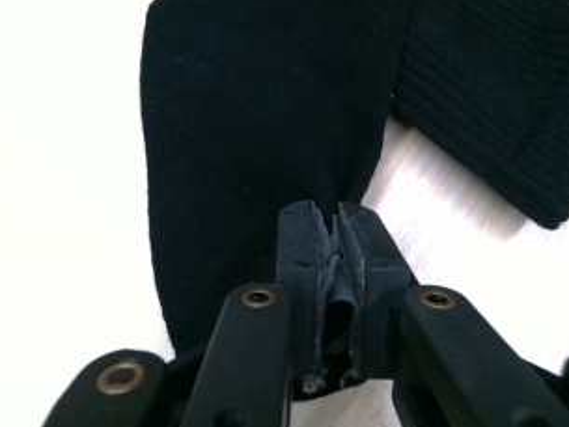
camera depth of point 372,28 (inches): 4.3
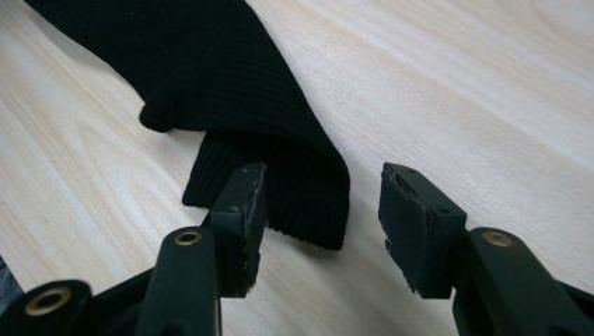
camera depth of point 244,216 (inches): 2.7
